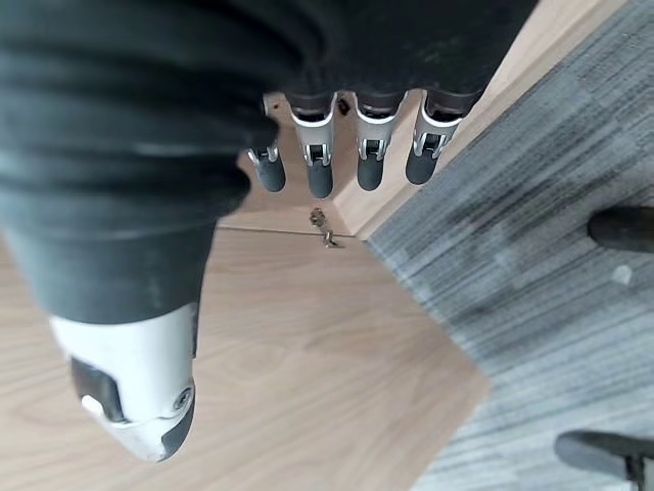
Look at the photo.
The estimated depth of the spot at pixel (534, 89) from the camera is 54.3 cm.
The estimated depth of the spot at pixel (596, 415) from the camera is 51.9 cm.
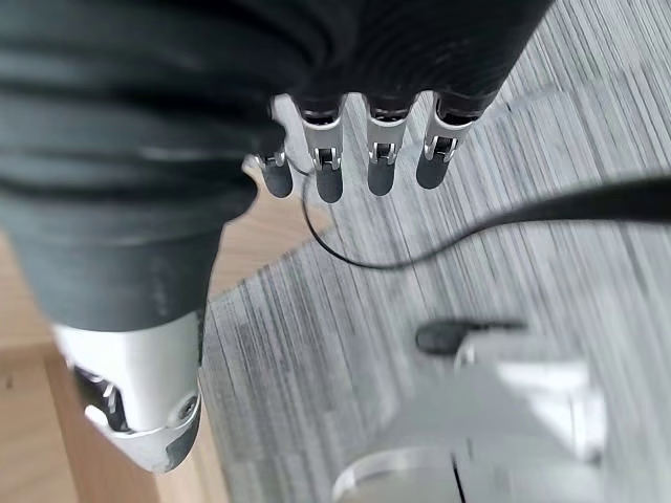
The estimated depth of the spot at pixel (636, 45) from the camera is 52.0 cm.
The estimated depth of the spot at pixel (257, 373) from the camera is 70.4 cm.
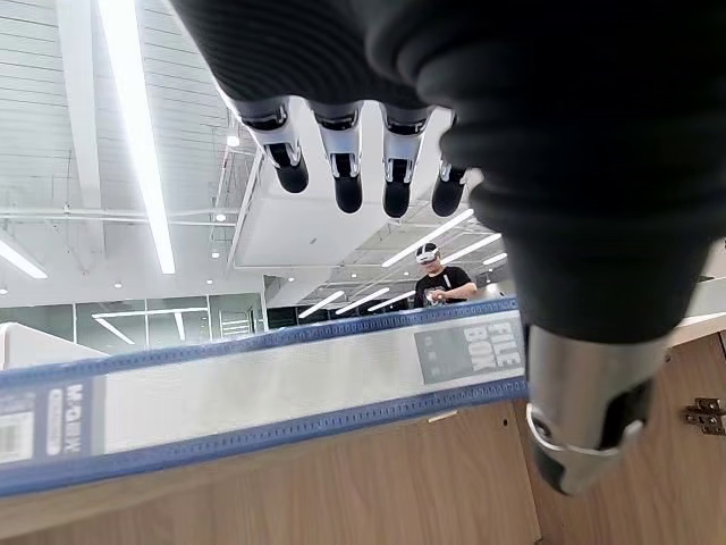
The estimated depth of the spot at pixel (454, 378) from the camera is 11.9 cm.
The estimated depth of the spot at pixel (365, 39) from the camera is 6.4 cm.
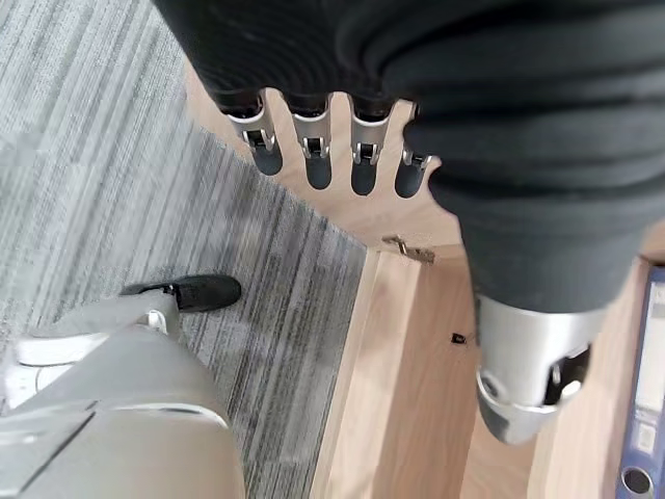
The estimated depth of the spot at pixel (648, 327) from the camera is 33.8 cm.
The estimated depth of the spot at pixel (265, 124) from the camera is 14.3 cm.
